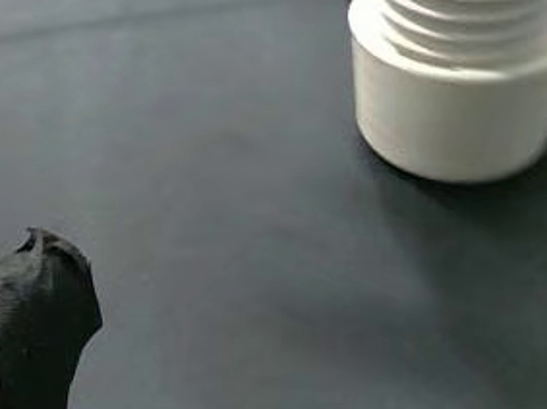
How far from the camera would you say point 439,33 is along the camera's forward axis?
0.163 metres

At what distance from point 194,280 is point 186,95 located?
7.3cm

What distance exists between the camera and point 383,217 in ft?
0.633

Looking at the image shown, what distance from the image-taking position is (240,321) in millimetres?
176

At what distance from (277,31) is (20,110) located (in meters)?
0.085

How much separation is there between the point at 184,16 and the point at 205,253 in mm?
110

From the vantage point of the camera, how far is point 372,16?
180 mm

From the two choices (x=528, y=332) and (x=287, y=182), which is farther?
(x=287, y=182)

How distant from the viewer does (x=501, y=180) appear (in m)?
0.198

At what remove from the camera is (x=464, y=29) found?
0.524 feet

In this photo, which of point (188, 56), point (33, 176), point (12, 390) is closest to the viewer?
point (12, 390)

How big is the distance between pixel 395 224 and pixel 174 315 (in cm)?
5.7

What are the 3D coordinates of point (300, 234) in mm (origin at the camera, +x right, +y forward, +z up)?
(7, 192, -7)

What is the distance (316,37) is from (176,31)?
0.047 m

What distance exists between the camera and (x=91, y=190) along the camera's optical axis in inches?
8.34

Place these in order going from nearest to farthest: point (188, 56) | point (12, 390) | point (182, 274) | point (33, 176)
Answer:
point (12, 390) < point (182, 274) < point (33, 176) < point (188, 56)

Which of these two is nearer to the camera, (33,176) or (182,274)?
(182,274)

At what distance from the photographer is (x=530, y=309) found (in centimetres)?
16.9

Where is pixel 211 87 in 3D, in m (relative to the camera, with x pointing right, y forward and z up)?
(-0.019, 0.238, 0.035)

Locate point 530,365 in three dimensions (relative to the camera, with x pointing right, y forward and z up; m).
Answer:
(0.052, 0.160, -0.033)

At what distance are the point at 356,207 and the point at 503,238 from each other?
3.6 cm

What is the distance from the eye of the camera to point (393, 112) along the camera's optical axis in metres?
0.187

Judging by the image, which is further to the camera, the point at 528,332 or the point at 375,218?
the point at 375,218
